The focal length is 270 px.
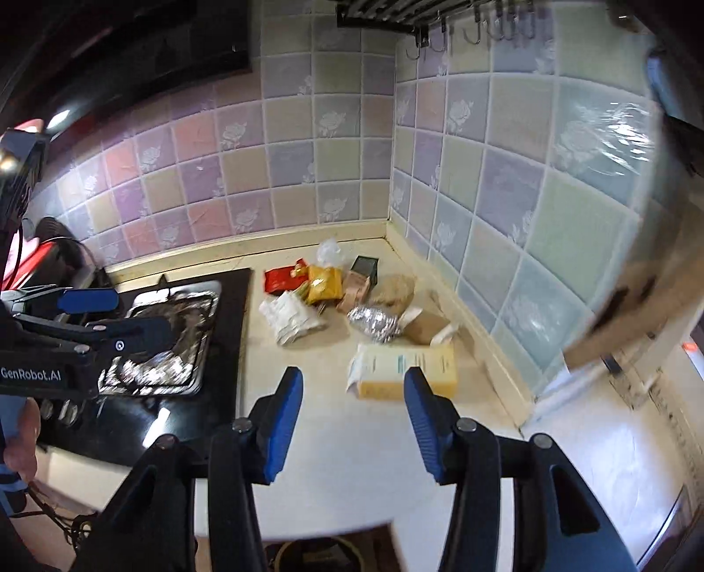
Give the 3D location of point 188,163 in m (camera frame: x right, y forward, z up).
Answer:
(-0.339, 0.428, 0.286)

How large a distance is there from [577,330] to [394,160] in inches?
19.25

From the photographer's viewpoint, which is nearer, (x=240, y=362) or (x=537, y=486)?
(x=537, y=486)

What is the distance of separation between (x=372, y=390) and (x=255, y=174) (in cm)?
46.8

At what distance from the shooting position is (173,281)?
49.8cm

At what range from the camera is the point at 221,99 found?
0.367m

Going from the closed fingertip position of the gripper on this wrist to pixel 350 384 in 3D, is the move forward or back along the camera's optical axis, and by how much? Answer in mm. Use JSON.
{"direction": "forward", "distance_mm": 172}

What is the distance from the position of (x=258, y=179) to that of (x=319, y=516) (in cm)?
57.5

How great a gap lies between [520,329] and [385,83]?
0.517m

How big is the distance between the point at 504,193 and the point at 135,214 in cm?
71.1

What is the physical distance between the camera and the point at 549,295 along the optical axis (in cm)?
22.1

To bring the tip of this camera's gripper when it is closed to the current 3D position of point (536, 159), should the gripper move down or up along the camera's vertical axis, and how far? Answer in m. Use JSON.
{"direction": "up", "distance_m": 0.178}

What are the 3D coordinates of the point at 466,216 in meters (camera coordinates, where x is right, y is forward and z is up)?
(0.158, 0.340, 0.118)

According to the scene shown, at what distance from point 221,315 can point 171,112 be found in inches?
17.05

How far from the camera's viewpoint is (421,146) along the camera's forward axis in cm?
40.6

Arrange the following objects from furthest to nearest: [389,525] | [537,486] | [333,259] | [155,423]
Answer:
1. [333,259]
2. [155,423]
3. [389,525]
4. [537,486]

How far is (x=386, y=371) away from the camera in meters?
0.299

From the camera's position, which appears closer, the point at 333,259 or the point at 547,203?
the point at 547,203

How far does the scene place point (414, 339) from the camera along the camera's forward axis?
0.373 meters

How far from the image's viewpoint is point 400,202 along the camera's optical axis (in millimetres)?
542

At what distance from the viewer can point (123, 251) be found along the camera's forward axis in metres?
0.489

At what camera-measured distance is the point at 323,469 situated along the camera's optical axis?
0.799 ft

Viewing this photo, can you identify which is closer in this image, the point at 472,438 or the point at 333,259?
the point at 472,438

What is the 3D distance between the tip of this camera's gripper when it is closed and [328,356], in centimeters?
24.2

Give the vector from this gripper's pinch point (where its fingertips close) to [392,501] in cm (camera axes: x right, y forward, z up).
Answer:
(3.9, 8.5, -16.5)

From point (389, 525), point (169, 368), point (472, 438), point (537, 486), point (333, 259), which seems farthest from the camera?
point (333, 259)

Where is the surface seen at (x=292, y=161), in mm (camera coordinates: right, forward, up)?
(-123, 491, 287)
